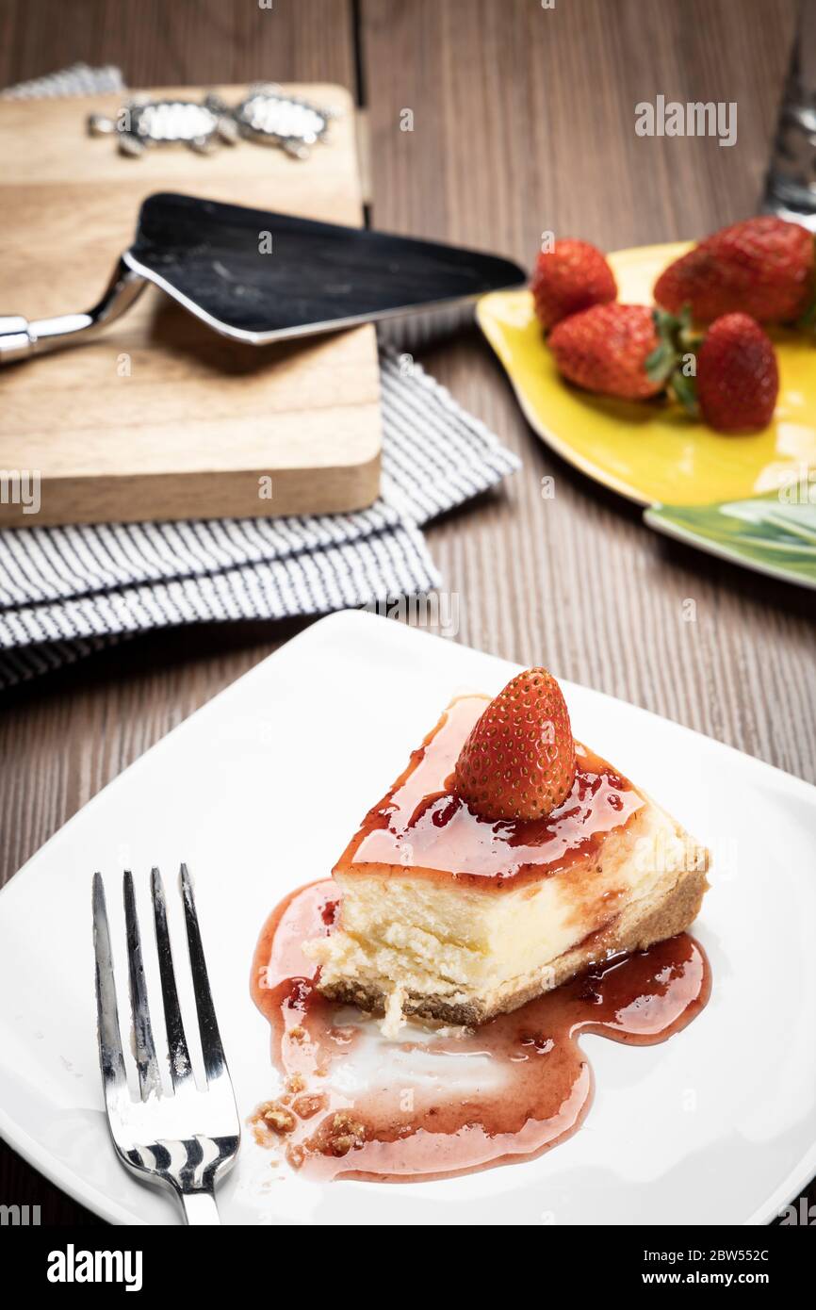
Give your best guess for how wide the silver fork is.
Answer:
2.5cm
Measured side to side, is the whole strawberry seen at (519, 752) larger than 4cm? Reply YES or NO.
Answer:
NO
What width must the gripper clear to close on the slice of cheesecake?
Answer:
6.9cm
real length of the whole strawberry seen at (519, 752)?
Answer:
3.5cm
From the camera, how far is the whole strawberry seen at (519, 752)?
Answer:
45.4cm
